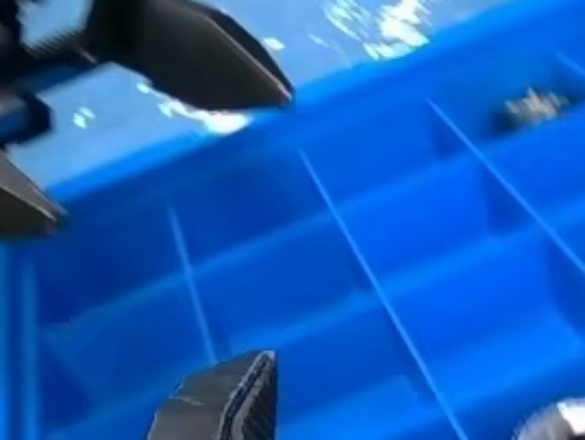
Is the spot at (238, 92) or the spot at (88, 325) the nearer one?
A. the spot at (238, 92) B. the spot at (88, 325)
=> A
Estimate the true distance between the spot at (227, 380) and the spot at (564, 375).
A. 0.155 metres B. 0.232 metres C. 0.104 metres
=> A
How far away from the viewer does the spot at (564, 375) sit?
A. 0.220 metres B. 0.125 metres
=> A
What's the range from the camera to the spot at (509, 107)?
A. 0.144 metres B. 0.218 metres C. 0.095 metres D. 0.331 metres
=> D
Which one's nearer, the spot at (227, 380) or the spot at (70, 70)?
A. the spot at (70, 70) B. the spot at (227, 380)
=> B
